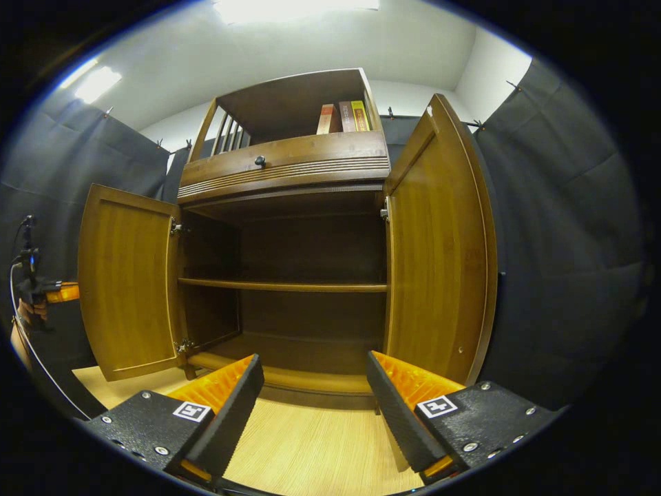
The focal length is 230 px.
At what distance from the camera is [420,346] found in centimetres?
23.1

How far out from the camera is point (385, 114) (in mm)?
982

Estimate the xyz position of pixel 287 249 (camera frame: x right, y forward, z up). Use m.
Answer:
(-0.158, 0.801, -0.007)

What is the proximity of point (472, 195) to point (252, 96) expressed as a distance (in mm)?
824

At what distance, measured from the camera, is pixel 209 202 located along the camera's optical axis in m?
0.50

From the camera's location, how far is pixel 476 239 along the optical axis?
0.14m

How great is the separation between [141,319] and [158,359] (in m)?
0.15

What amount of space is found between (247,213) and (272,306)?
16.34 inches

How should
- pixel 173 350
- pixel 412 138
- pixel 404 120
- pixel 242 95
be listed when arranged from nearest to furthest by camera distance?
pixel 412 138
pixel 173 350
pixel 242 95
pixel 404 120

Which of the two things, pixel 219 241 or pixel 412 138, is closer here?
pixel 412 138

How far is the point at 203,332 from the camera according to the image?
581mm

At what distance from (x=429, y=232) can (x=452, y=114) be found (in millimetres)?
145

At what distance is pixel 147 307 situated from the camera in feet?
1.31

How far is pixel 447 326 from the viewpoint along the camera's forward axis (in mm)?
171

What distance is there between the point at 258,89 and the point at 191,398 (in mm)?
880

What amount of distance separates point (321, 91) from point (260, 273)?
0.81m

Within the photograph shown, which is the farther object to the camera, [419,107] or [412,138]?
[419,107]

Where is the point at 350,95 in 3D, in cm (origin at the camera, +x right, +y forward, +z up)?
(8.8, 60.6, 61.6)

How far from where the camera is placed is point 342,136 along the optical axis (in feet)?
1.47

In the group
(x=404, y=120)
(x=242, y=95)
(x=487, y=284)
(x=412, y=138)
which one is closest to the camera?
(x=487, y=284)

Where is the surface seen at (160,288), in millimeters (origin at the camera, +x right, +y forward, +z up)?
(-450, 452, -121)

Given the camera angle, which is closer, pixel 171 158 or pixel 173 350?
pixel 173 350

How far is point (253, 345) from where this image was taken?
2.247 feet
